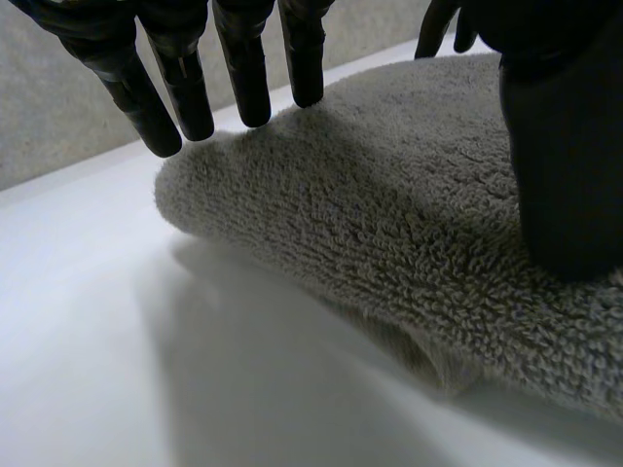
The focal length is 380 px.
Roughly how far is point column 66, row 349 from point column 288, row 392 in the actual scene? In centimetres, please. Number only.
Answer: 15.3
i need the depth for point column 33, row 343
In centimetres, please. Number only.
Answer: 24.7
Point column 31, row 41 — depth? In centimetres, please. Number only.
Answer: 52.7
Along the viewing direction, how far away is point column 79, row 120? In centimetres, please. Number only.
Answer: 58.5
